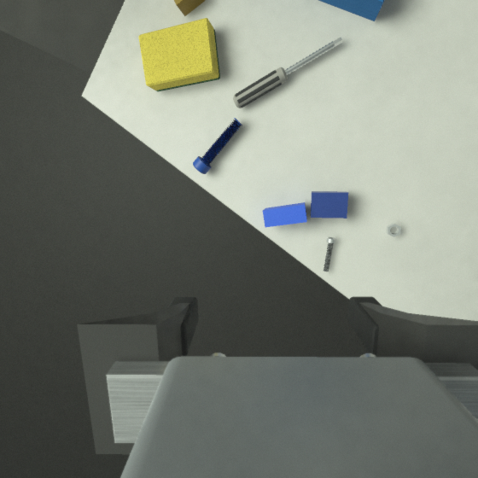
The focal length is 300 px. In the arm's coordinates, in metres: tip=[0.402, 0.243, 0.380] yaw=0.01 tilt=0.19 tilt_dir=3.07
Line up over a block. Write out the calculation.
Block: at (285, 214)
Going straight down, the gripper lands at: (296, 216)
Gap right in the image ≈ -0.014 m
Gap up in the image ≈ 0.002 m
Image right, in the arm's axes = (cos(yaw), sin(yaw)) = (cos(0.01), sin(0.01)) = (1.000, 0.010)
Image up, in the arm's axes = (-sin(yaw), cos(yaw)) = (-0.010, 1.000)
Move = gap right × image right + gap up × image up = -0.014 × (1.000, 0.010) + 0.002 × (-0.010, 1.000) = (-0.014, 0.002) m
Target = tip + move = (0.402, 0.243) + (-0.014, 0.002) = (0.388, 0.245) m
Length of the move = √((-0.014)² + 0.002²) = 0.014 m
Lined up to begin with (within 0.02 m)? 0.014 < 0.02, so yes
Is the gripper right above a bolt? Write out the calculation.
Bolt: at (329, 253)
Going straight down, the gripper lands at: (296, 216)
Gap right in the image ≈ 0.046 m
Gap up in the image ≈ -0.055 m
Image right, in the arm's axes = (cos(yaw), sin(yaw)) = (cos(0.01), sin(0.01)) = (1.000, 0.010)
Image up, in the arm's axes = (-sin(yaw), cos(yaw)) = (-0.010, 1.000)
Move = gap right × image right + gap up × image up = 0.046 × (1.000, 0.010) + (-0.055) × (-0.010, 1.000) = (0.047, -0.055) m
Target = tip + move = (0.402, 0.243) + (0.047, -0.055) = (0.449, 0.188) m
Length of the move = √(0.047² + (-0.055)²) = 0.072 m
Lined up (within 0.02 m)? 0.072 ≥ 0.02, so no
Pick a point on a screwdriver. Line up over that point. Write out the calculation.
Screwdriver: at (276, 78)
Going straight down, the gripper lands at: (296, 216)
Gap right in the image ≈ -0.028 m
Gap up in the image ≈ 0.177 m
Image right, in the arm's axes = (cos(yaw), sin(yaw)) = (cos(0.01), sin(0.01)) = (1.000, 0.010)
Image up, in the arm's axes = (-sin(yaw), cos(yaw)) = (-0.010, 1.000)
Move = gap right × image right + gap up × image up = -0.028 × (1.000, 0.010) + 0.177 × (-0.010, 1.000) = (-0.030, 0.177) m
Target = tip + move = (0.402, 0.243) + (-0.030, 0.177) = (0.372, 0.420) m
Length of the move = √((-0.030)² + 0.177²) = 0.180 m
Lined up to begin with (within 0.02 m)? 0.180 ≥ 0.02, so no
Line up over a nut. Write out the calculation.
Nut: at (397, 231)
Going straight down, the gripper lands at: (296, 216)
Gap right in the image ≈ 0.135 m
Gap up in the image ≈ -0.023 m
Image right, in the arm's axes = (cos(yaw), sin(yaw)) = (cos(0.01), sin(0.01)) = (1.000, 0.010)
Image up, in the arm's axes = (-sin(yaw), cos(yaw)) = (-0.010, 1.000)
Move = gap right × image right + gap up × image up = 0.135 × (1.000, 0.010) + (-0.023) × (-0.010, 1.000) = (0.135, -0.022) m
Target = tip + move = (0.402, 0.243) + (0.135, -0.022) = (0.537, 0.221) m
Length of the move = √(0.135² + (-0.022)²) = 0.137 m
Lined up to begin with (within 0.02 m)? 0.137 ≥ 0.02, so no
